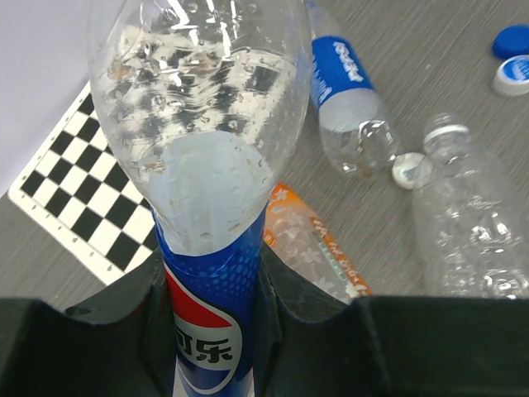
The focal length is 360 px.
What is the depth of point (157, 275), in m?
0.099
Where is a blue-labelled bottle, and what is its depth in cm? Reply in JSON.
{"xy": [198, 64], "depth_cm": 7.6}
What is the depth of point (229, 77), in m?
0.076
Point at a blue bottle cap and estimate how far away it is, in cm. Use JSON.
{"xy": [517, 37], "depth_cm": 31.3}
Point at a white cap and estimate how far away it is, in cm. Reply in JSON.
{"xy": [520, 70], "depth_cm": 29.9}
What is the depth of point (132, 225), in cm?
42.1
